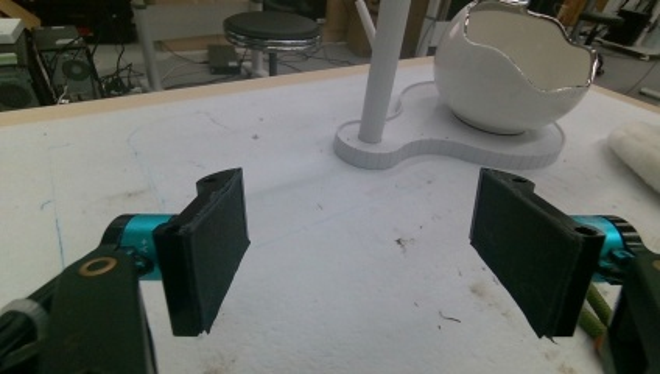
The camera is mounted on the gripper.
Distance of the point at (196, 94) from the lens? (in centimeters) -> 34.8 cm
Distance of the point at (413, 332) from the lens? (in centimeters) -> 16.5 cm
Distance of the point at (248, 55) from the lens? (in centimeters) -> 214.8 cm
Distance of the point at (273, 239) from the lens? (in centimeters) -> 20.4 cm
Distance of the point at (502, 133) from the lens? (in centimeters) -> 31.7 cm
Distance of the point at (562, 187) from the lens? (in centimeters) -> 28.5 cm
